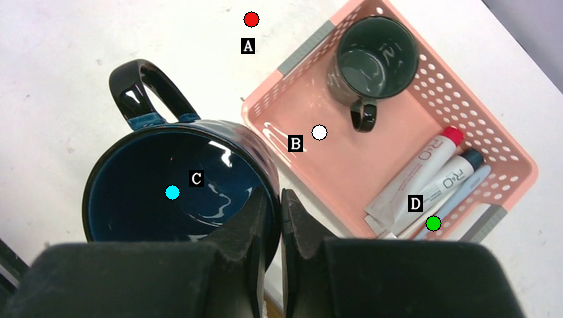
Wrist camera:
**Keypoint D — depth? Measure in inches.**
Roughly 14.7in

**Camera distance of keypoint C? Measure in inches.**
Roughly 6.8in

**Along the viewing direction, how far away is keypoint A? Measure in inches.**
Roughly 15.3in

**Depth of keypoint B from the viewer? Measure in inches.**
Roughly 15.5in

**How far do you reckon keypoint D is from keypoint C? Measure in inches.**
Roughly 13.4in

